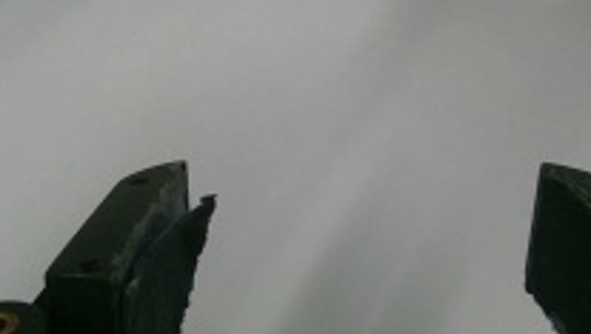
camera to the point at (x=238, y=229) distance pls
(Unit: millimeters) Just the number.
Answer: 197
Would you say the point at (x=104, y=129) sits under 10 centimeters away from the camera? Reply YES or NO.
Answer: NO
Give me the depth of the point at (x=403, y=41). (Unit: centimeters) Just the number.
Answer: 24
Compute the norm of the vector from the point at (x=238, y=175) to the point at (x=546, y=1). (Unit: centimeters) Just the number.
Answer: 15
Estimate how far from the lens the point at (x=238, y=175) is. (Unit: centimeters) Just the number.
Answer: 21
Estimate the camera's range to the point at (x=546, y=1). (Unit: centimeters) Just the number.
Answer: 25
